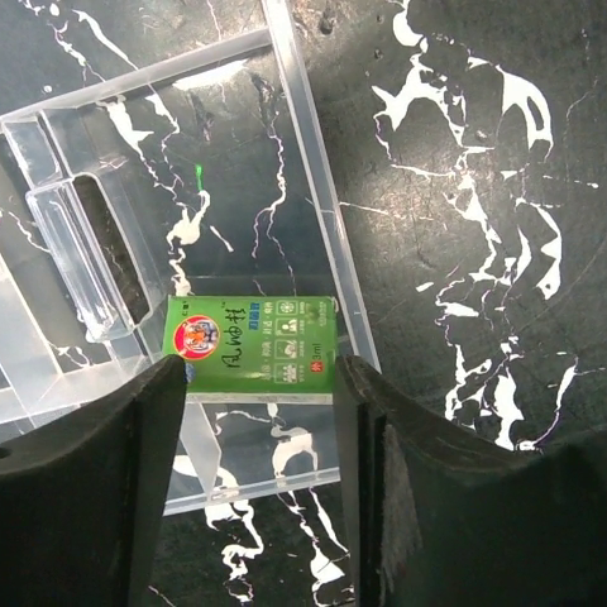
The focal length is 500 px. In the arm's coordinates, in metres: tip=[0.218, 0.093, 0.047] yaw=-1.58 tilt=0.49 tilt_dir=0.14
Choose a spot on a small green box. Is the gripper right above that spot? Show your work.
Small green box: at (240, 344)
Spot straight below the gripper: (258, 364)
Gap right in the picture ≈ -0.006 m
Gap up in the picture ≈ 0.005 m
Picture right, in the arm's axes = (cos(yaw), sin(yaw)) = (cos(-1.58), sin(-1.58)) = (-0.009, -1.000)
Picture up, in the arm's axes = (-sin(yaw), cos(yaw)) = (1.000, -0.009)
Move = gap right × picture right + gap up × picture up = -0.006 × (-0.009, -1.000) + 0.005 × (1.000, -0.009) = (0.005, 0.006) m
Goal = tip + move = (0.218, 0.093) + (0.005, 0.006) = (0.223, 0.099) m
Distance to move = √(0.005² + 0.006²) = 0.008 m
Lined up (within 0.02 m)? 0.008 < 0.02, so yes
